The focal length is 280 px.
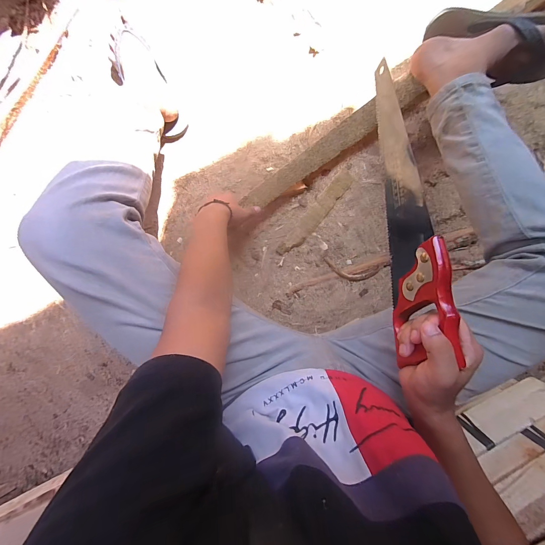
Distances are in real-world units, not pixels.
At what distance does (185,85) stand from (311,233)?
0.427m

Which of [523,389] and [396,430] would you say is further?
[523,389]

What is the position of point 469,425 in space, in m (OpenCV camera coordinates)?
(0.367, 0.284, 0.522)

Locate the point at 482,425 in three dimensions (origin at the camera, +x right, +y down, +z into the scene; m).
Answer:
(0.382, 0.279, 0.511)

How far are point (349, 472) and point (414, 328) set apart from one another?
0.530ft

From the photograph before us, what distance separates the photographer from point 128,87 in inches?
23.39

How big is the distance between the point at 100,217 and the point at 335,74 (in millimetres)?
580

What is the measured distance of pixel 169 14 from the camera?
572mm

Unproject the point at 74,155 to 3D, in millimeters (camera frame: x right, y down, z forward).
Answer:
(-463, -273, 657)

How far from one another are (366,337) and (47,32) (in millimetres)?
903

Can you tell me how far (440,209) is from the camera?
64.6 cm

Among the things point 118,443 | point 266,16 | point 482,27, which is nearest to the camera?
point 118,443

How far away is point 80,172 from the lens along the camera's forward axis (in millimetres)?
366

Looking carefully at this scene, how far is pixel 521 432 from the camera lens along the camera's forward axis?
477 mm

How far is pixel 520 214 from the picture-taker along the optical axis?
37.5 cm

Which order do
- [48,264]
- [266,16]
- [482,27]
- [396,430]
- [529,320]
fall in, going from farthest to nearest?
[266,16] > [482,27] > [529,320] > [48,264] > [396,430]

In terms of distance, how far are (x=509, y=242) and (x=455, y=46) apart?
0.322 m

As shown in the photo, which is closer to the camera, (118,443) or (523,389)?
(118,443)

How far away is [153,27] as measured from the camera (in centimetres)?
56.3

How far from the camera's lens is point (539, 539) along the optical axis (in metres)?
0.409

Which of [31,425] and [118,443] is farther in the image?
[31,425]

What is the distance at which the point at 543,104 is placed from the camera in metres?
0.611

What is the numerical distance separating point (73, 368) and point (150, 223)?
406mm
